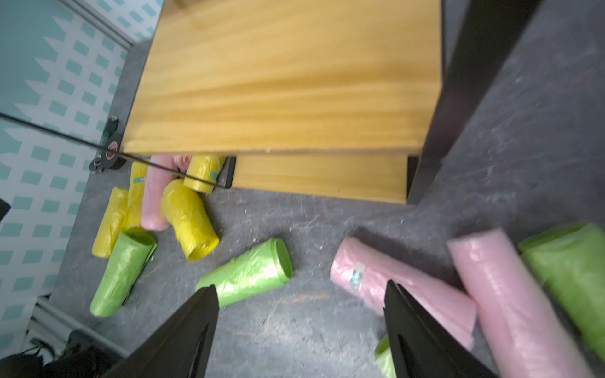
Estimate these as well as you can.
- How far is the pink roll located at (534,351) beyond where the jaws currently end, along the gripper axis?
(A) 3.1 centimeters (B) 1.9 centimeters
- A
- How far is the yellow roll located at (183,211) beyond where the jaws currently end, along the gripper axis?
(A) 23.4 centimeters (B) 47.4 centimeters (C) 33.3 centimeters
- A
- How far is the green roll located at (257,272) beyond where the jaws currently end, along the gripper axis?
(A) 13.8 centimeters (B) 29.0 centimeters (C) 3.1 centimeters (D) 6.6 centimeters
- A
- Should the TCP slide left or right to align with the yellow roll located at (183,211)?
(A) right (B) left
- B
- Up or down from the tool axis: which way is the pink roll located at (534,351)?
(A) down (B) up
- A
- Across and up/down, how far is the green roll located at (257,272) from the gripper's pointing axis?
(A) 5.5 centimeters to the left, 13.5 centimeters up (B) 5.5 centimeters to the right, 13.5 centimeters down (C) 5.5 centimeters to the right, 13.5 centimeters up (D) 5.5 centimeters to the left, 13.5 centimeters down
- D
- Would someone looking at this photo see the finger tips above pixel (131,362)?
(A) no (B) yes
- B
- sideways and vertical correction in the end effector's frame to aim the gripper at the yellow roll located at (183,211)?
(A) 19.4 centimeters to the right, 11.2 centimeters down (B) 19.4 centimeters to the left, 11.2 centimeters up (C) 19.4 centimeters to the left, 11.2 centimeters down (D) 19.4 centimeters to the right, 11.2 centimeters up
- C
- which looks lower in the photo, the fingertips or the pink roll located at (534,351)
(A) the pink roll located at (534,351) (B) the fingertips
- A
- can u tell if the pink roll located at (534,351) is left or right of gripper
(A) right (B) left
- A
